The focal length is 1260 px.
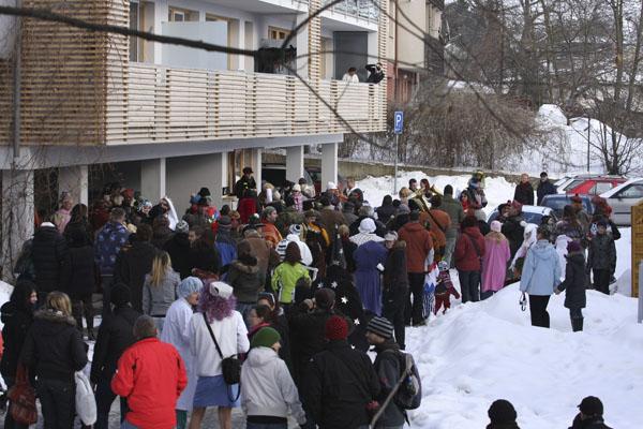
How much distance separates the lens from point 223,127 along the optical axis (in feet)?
81.8

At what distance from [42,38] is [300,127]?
12511 mm

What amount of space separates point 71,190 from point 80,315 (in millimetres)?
5759

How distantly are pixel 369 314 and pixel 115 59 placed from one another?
7.35 meters

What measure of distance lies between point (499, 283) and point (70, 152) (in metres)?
6.93

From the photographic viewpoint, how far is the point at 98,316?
56.0 ft

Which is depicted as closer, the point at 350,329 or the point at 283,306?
the point at 350,329

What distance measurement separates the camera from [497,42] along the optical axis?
24.8 ft

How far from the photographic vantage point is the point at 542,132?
163ft

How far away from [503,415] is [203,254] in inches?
273

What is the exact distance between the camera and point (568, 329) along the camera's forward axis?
17703 mm

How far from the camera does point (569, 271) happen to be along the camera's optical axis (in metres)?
16.3

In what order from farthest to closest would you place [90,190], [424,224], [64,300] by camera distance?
[90,190] > [424,224] > [64,300]

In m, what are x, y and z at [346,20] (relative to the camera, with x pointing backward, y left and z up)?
(-35.88, -0.72, 5.50)

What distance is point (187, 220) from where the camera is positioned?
57.0 feet

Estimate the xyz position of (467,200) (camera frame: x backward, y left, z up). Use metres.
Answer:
(-24.30, -2.82, 0.28)

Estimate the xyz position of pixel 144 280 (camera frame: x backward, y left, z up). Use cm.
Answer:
(-1349, 190, -71)

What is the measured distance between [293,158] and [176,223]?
1683 cm

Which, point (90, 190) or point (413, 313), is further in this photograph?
point (90, 190)

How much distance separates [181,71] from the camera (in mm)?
22234

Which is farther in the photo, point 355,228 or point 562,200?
point 562,200

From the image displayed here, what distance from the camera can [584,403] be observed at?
7934 millimetres

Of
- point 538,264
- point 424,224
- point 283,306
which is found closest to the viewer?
point 283,306
